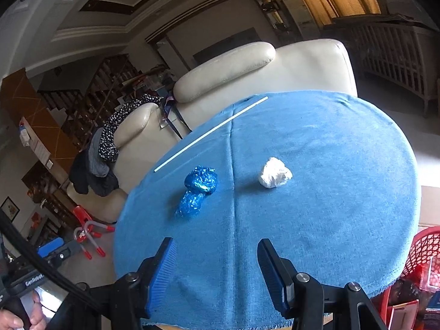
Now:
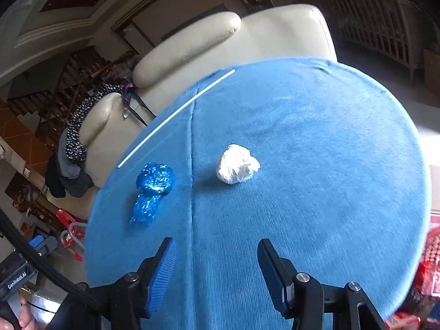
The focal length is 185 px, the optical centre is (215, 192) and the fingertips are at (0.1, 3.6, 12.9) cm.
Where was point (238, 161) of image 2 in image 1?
[276, 170]
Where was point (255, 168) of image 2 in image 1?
[289, 176]
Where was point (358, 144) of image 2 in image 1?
[365, 163]
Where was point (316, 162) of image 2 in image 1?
[334, 175]
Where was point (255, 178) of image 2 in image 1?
[288, 185]
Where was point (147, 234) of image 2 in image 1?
[190, 225]
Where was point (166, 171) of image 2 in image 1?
[213, 174]
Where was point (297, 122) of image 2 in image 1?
[320, 146]
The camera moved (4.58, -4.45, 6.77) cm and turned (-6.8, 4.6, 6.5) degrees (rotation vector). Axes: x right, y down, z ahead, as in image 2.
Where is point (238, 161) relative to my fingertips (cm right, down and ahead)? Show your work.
In image 1: (276, 170)
Lens distortion: too large to triangulate
Depth ≈ 24.6 cm
Right of the camera = (x - centre x) · depth / focal length = (238 - 215) · 24.6 / 185 = 3.1 cm
Down from the camera = (y - centre y) · depth / focal length = (161 - 192) · 24.6 / 185 = -4.1 cm
From the fingertips = (right, down, depth) - fingertips = (3.1, -4.1, 24.6) - (0.1, 3.6, 12.9) = (3.0, -7.7, 11.7) cm
Between the fingers? no
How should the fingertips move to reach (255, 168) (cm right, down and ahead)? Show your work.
In image 1: (289, 176)
Lens distortion: small
Without the rotation = (289, 176) rotated by (6.8, -4.6, -6.5) degrees = (270, 147)
Parallax in y = 147 - 168 = -21 px
Pixels from centre = 147 - 192 = -45 px
Depth = (focal length · move down - pixels from centre · move ahead) / parallax = (185 · (-4.45) - (-45) · 6.77) / (-21) = (-823.25 - (-304.65)) / (-21) = -518.6 / (-21) = 24.7 cm
Right of the camera ≈ 5.5 cm
Down from the camera ≈ -3.3 cm
From the fingertips = (right, down, depth) - fingertips = (5.5, -3.3, 24.7) - (0.1, 3.6, 12.9) = (5.4, -6.9, 11.8) cm
Between the fingers? no
